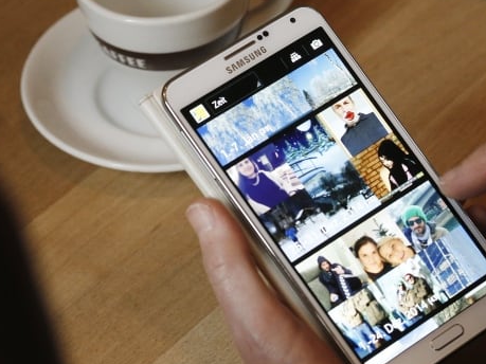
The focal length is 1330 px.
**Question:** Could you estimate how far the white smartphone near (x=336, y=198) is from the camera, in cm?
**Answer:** The white smartphone near (x=336, y=198) sits about 56.8cm away.

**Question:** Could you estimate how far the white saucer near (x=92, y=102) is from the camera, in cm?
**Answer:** The white saucer near (x=92, y=102) sits about 64.7cm away.

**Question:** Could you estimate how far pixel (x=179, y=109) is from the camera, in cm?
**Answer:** Pixel (x=179, y=109) sits about 56.3cm away.

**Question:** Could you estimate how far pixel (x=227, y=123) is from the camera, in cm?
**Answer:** Pixel (x=227, y=123) sits about 56.7cm away.

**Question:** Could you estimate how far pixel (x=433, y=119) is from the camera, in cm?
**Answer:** Pixel (x=433, y=119) sits about 64.5cm away.

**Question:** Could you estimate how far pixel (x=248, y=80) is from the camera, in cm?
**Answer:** Pixel (x=248, y=80) sits about 57.5cm away.

